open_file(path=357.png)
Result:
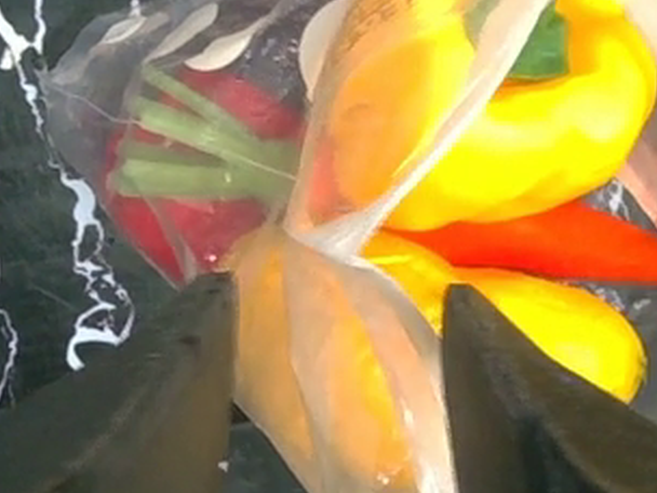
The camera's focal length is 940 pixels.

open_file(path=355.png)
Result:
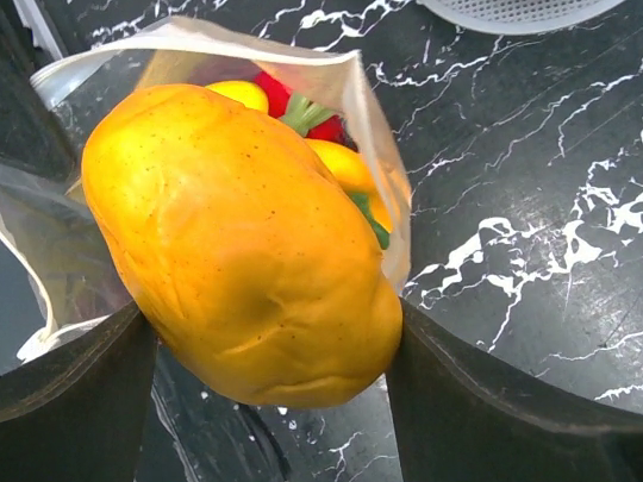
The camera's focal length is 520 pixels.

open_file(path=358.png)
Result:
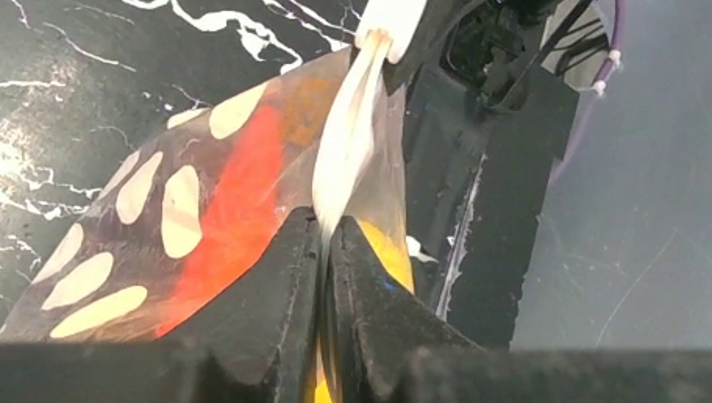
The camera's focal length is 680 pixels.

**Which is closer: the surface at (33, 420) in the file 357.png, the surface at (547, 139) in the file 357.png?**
surface at (33, 420) in the file 357.png

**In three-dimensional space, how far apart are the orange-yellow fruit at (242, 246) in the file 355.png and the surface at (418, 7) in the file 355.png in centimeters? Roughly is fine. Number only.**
35

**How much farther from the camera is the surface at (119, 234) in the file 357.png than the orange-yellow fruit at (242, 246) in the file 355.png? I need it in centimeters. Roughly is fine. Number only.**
26

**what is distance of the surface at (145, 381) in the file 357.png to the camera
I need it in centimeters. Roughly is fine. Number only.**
10

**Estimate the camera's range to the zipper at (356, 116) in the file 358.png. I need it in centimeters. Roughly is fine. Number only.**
13

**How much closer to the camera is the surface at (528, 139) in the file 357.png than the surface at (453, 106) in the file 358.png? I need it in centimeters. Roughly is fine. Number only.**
27

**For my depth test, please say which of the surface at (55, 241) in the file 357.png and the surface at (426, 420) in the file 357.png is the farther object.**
surface at (55, 241) in the file 357.png

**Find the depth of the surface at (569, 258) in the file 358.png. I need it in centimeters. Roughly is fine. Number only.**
48

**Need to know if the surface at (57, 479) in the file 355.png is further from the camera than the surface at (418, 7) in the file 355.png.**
nope

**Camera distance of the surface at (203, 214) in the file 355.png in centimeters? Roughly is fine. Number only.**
10

